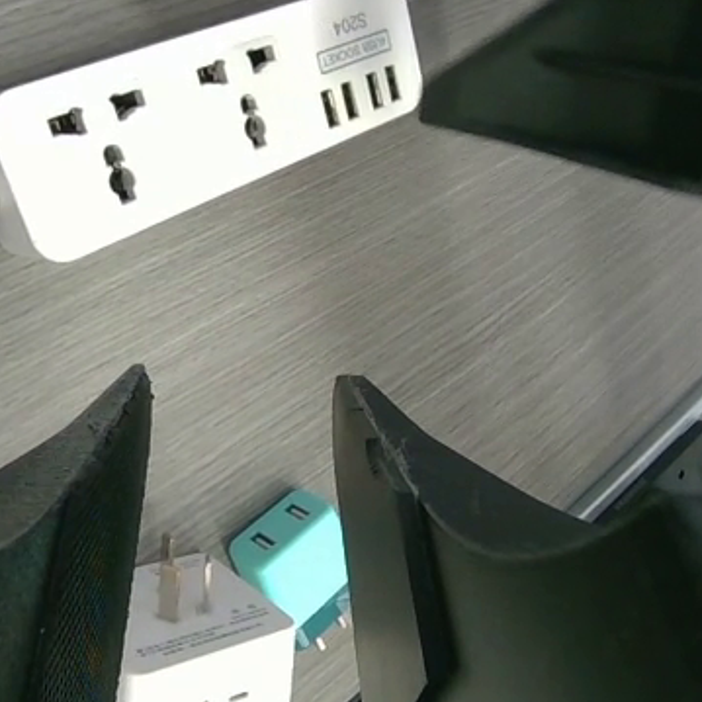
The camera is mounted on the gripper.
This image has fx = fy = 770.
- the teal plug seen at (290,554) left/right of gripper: Right
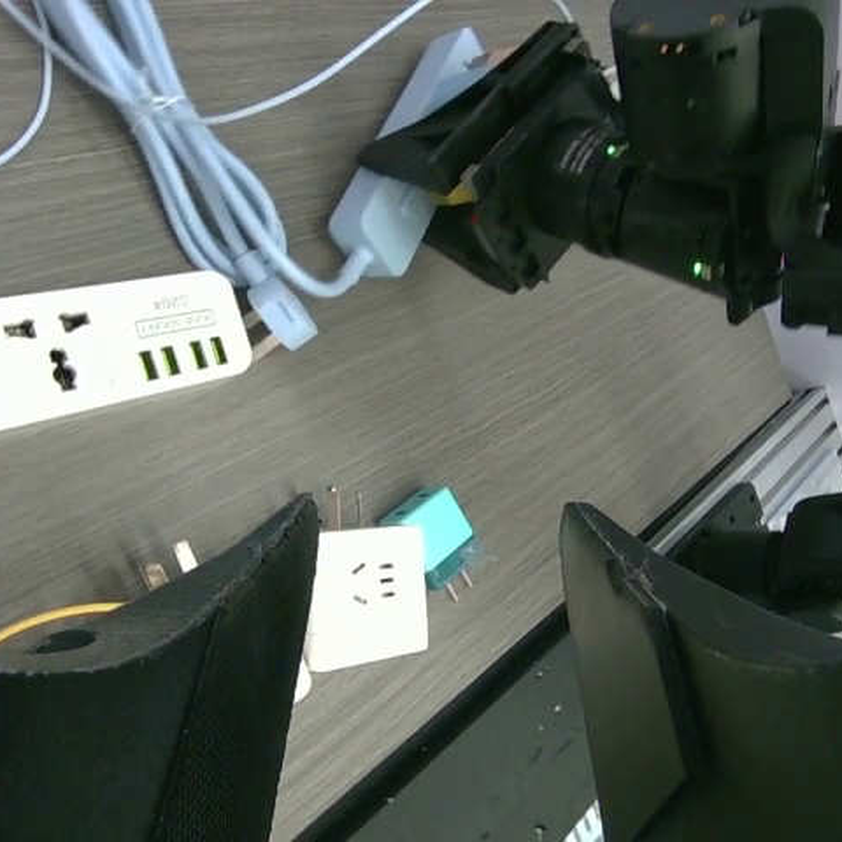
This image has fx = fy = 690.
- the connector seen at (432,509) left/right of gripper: Left
